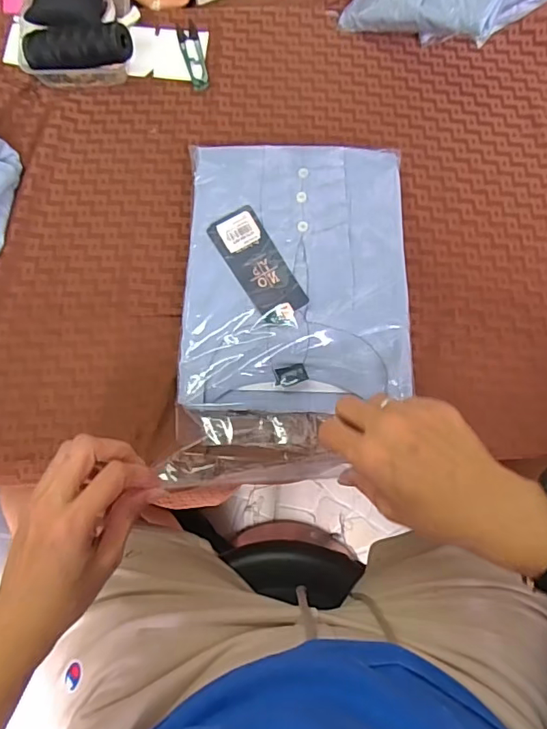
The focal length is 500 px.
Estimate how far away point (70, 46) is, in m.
0.52
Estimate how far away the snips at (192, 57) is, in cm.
58.8
